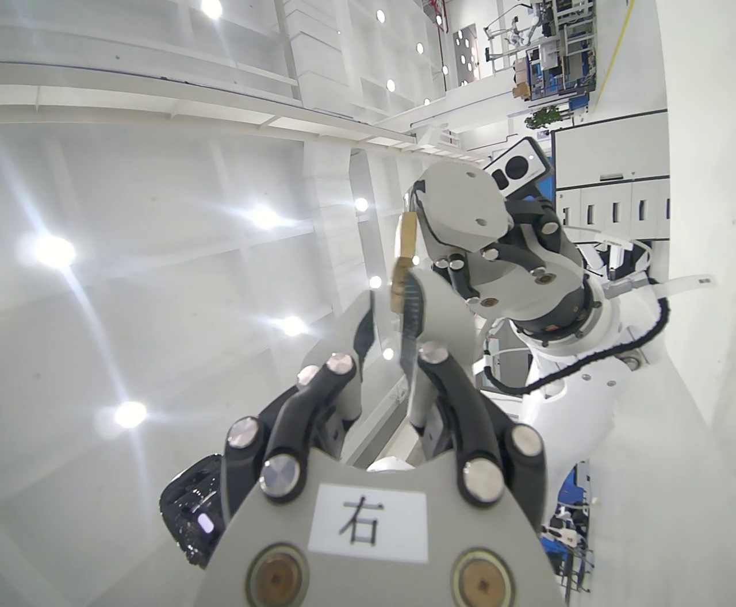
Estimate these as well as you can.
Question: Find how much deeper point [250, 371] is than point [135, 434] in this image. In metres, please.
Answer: Approximately 0.93 m.

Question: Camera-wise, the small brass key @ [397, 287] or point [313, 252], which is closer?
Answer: The small brass key @ [397, 287] is closer.

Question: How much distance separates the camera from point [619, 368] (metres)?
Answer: That's 0.27 m.

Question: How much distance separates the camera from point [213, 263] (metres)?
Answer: It's about 2.70 m away.

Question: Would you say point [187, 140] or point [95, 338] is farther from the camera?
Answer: Point [187, 140], by depth.

